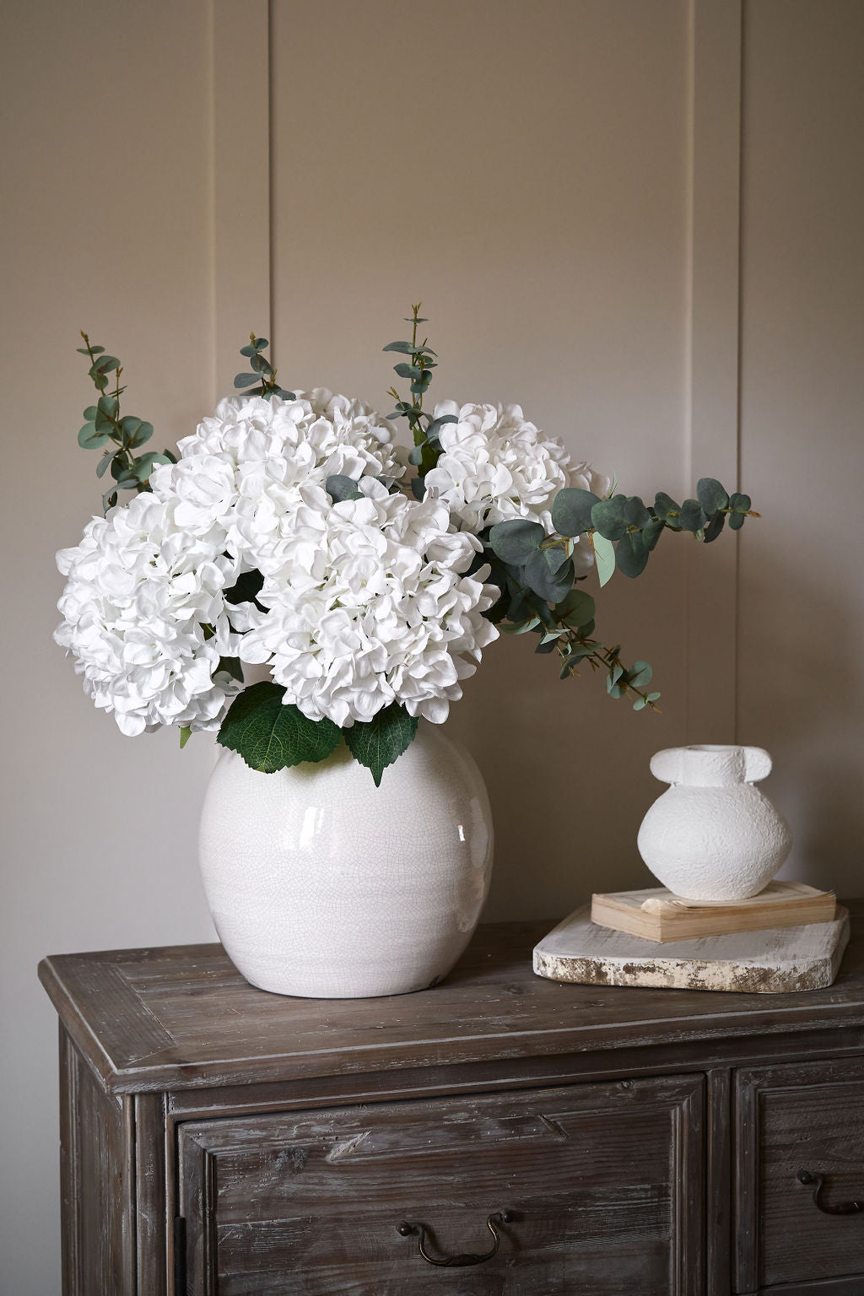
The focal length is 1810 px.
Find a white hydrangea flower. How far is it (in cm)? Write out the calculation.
Position in the image: (372, 607)
Endpoints: (283, 684), (455, 531)
Size in the image = sqrt((455 - 283)^2 + (684 - 531)^2) = 230 px
Real size: about 18.4 cm
Distance from the camera = focal length * real size / size in the image = 1810 * 18.4 / 230 = 144.8 cm
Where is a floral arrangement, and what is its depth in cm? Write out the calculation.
Position in the image: (345, 560)
Endpoints: (65, 591), (749, 514)
Size in the image = sqrt((749 - 65)^2 + (591 - 514)^2) = 688 px
Real size: about 56.7 cm
Distance from the camera = focal length * real size / size in the image = 1810 * 56.7 / 688 = 149.2 cm
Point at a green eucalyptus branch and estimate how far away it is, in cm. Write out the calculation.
Position in the image: (415, 406)
Endpoints: (412, 307), (423, 497)
Size in the image = sqrt((423 - 412)^2 + (497 - 307)^2) = 190 px
Real size: about 17.7 cm
Distance from the camera = focal length * real size / size in the image = 1810 * 17.7 / 190 = 168.6 cm
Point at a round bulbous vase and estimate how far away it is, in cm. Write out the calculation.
Position in the image: (348, 868)
Endpoints: (207, 894), (490, 843)
Size in the image = sqrt((490 - 207)^2 + (894 - 843)^2) = 288 px
Real size: about 24.6 cm
Distance from the camera = focal length * real size / size in the image = 1810 * 24.6 / 288 = 154.6 cm
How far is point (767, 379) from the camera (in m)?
2.05
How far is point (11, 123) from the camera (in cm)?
178.4
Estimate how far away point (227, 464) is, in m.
1.49
